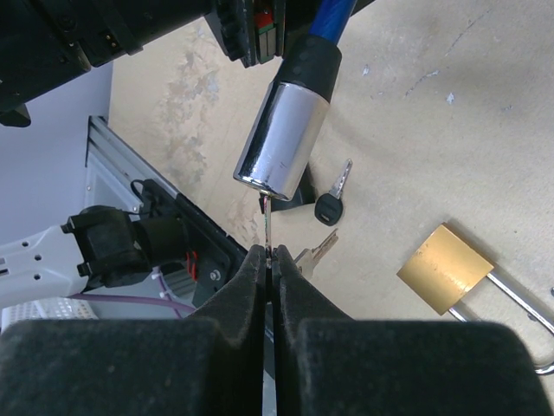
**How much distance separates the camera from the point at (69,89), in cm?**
58.7

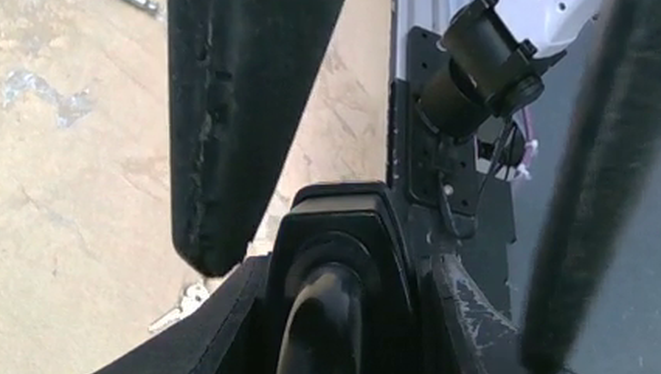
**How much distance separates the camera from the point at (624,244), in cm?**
65.1

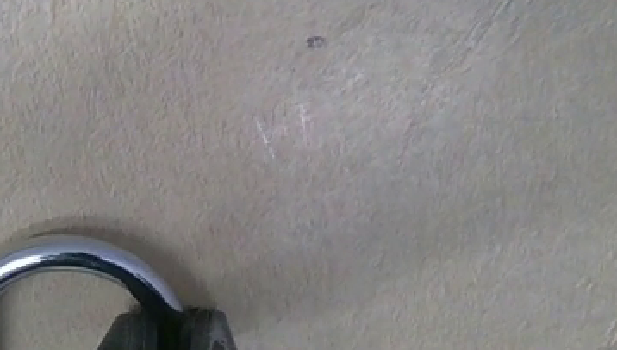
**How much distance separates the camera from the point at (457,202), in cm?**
14.7

